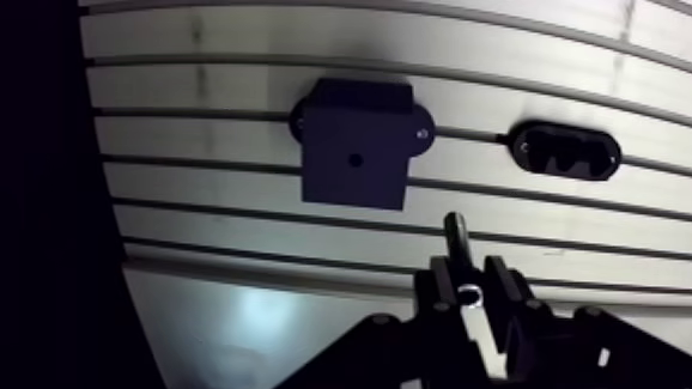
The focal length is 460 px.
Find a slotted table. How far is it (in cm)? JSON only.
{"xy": [671, 229], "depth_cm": 41.3}
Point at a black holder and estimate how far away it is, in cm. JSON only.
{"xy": [565, 150], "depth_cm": 35.5}
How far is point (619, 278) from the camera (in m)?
0.45
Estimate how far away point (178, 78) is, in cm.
35.0
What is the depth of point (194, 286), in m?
0.47
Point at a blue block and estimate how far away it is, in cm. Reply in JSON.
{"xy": [356, 145], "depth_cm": 30.7}
